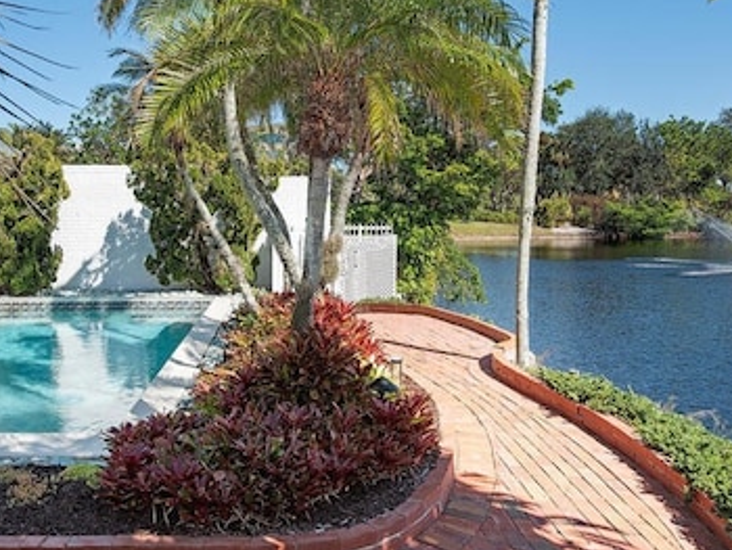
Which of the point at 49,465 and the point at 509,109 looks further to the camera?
the point at 509,109

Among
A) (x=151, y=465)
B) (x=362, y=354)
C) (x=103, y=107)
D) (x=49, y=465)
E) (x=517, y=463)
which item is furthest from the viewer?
(x=103, y=107)

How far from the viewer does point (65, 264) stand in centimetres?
1758

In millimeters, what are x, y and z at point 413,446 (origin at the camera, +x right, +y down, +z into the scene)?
(334, 1287, 5670)

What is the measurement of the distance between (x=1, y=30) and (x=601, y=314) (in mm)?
17468

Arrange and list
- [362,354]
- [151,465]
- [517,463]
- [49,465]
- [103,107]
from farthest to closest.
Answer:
[103,107] > [362,354] > [517,463] > [49,465] > [151,465]

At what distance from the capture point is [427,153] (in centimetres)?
1661

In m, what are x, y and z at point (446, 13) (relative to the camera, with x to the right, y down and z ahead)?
(0.84, -2.77, 7.56)

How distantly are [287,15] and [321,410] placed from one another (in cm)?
373

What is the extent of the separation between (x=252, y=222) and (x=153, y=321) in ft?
9.80

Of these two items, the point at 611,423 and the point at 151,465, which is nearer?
the point at 151,465

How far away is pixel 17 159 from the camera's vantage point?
1971 mm

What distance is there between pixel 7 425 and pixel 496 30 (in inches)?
290

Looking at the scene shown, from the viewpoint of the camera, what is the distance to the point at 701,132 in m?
48.4

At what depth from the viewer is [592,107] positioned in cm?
5465

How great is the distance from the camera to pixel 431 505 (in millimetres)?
5239

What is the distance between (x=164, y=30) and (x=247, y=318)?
418 cm

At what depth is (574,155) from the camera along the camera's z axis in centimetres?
5093

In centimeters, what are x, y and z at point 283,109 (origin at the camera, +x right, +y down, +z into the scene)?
(-115, -227, 968)

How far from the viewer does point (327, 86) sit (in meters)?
7.56

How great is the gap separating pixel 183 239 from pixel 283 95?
7897 mm

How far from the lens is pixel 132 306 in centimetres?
1597

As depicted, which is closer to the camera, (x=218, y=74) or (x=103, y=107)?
(x=218, y=74)
